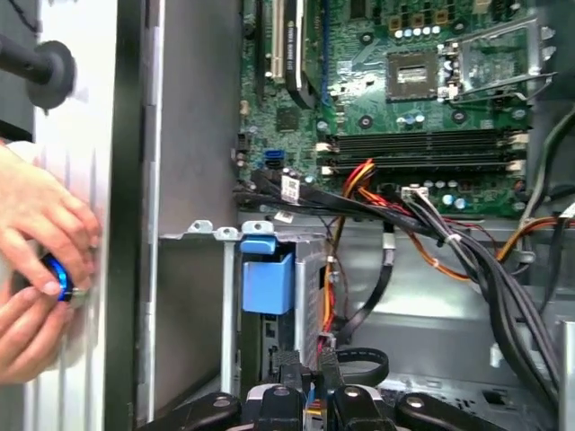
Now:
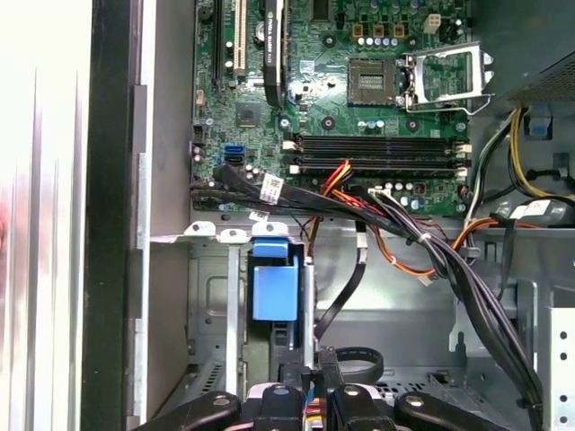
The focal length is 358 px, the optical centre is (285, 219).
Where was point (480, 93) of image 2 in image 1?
[537, 74]
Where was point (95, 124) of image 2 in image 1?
[116, 140]
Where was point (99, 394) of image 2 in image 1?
[116, 362]
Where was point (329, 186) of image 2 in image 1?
[349, 186]
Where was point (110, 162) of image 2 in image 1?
[126, 171]
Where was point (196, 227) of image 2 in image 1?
[197, 225]
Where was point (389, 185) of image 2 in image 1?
[428, 183]
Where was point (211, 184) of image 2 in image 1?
[252, 187]
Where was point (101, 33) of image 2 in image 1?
[121, 66]
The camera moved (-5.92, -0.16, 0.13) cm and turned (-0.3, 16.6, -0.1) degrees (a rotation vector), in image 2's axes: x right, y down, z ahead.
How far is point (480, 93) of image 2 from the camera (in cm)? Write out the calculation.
Same point in image 1: (537, 74)
Lens distortion: small
With the camera's turn undone = (537, 74) rotated by (0.3, -16.6, 0.1) degrees = (406, 92)
Parallax in x = 406 - 480 = -74 px
Pixels from centre = 406 - 285 = 121 px
Depth = (focal length * move right - pixels from centre * move ahead) / parallax = (358 * (-5.92) - 121 * 0.13) / (-74) = (-2119.36 - 15.73) / (-74) = -2135.09 / (-74) = 28.9 cm
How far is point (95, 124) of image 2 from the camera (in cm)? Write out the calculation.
Same point in image 1: (116, 140)
Lens distortion: small
With the camera's turn undone = (116, 140) rotated by (0.3, -16.6, 0.1) degrees = (-36, 120)
Parallax in x = -36 - 95 = -131 px
Pixels from centre = -36 - 285 = -321 px
Depth = (focal length * move right - pixels from centre * move ahead) / parallax = (358 * (-5.92) - (-321) * 0.13) / (-131) = (-2119.36 - (-41.73)) / (-131) = -2077.63 / (-131) = 15.9 cm
